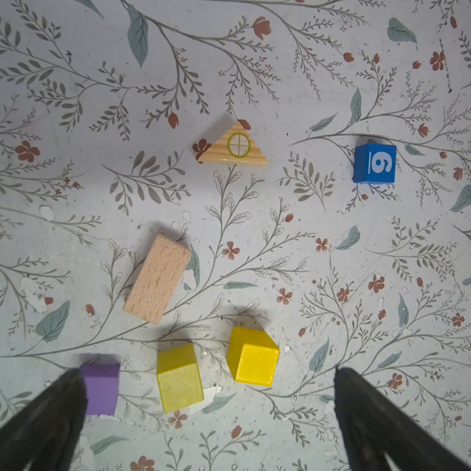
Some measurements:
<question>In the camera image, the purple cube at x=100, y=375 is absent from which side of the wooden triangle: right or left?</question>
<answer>Right</answer>
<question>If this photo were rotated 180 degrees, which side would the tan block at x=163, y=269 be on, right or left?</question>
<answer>Right</answer>
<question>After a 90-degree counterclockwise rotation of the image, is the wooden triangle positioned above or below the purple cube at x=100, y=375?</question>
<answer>Above</answer>
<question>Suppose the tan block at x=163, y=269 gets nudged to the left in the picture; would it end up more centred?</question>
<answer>No</answer>
